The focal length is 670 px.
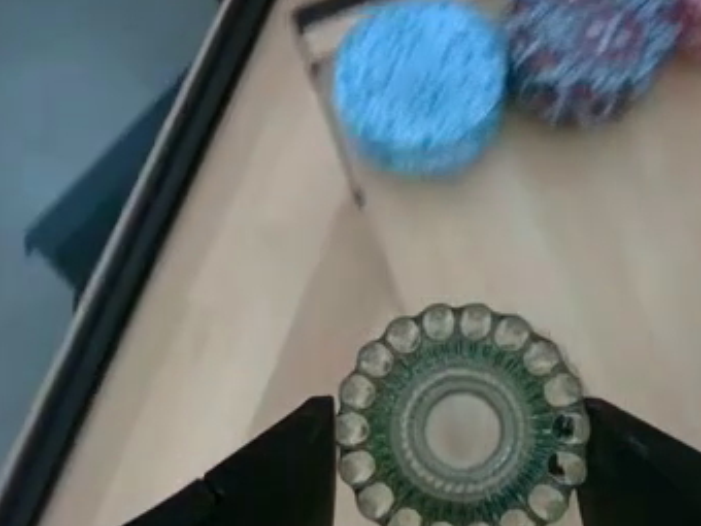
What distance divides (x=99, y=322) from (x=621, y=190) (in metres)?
0.312

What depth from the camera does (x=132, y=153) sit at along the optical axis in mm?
878

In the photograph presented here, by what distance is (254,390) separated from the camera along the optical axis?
405 millimetres

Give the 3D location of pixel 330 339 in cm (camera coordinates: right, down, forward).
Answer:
(-1.2, 4.7, 40.7)

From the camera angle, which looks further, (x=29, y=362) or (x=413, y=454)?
(x=29, y=362)

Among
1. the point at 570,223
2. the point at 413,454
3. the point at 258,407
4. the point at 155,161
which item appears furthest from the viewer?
the point at 155,161

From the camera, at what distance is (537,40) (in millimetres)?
235

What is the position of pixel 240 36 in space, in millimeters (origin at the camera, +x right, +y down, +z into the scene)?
(-74, -153, 469)

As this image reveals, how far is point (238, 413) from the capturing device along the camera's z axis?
402 millimetres

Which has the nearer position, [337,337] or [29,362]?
[337,337]

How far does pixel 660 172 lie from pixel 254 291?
0.831ft

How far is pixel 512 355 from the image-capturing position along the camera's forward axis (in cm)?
9.9

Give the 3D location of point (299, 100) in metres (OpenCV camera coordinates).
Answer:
(-0.033, -0.108, 0.459)

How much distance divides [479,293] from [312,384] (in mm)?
177

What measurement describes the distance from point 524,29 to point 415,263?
0.092 meters

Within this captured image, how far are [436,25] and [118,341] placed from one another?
28.8 centimetres

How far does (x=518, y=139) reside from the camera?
0.877 feet

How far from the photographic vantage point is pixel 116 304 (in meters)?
0.419

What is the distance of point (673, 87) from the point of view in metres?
0.263

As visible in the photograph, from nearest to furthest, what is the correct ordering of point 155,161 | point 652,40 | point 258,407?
point 652,40, point 258,407, point 155,161

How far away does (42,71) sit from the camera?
5.146 ft

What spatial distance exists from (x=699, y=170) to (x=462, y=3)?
110 mm

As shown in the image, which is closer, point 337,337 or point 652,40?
point 652,40
